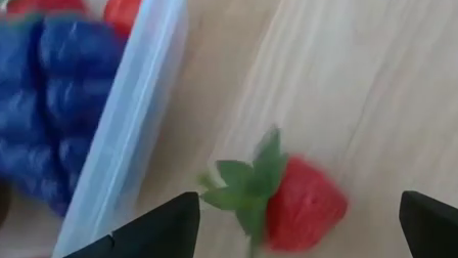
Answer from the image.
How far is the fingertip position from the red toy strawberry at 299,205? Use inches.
0.6 inches
